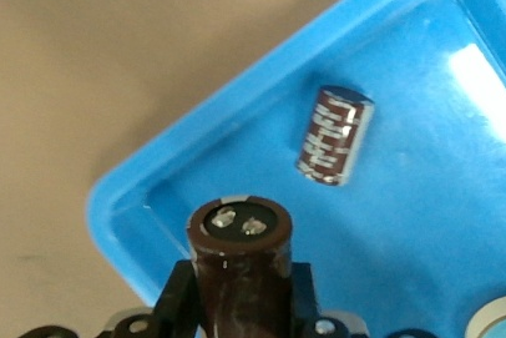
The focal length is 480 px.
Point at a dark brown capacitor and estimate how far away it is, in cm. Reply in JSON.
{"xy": [239, 307], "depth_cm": 12.9}
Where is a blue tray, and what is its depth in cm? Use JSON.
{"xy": [244, 101], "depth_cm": 24.2}
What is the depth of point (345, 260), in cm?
29.5
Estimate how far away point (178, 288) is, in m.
0.141
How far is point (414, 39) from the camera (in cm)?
24.8
